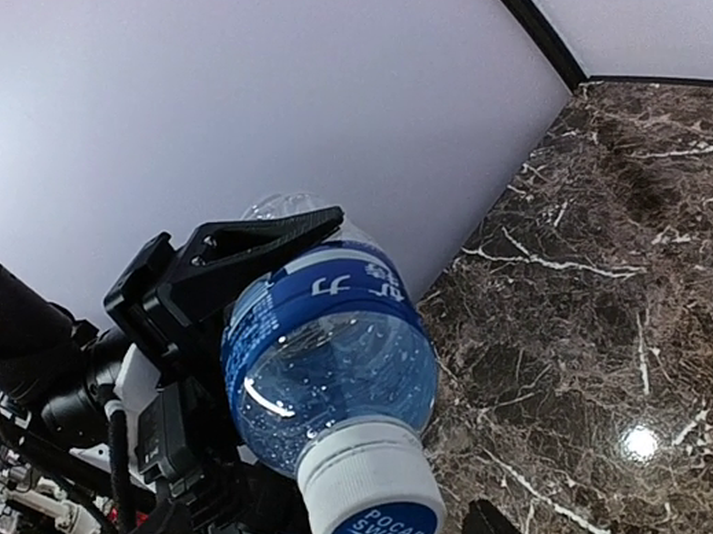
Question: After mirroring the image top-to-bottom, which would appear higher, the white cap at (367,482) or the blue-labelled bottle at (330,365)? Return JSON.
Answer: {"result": "the white cap"}

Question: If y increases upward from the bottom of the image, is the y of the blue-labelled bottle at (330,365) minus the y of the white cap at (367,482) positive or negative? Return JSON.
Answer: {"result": "positive"}

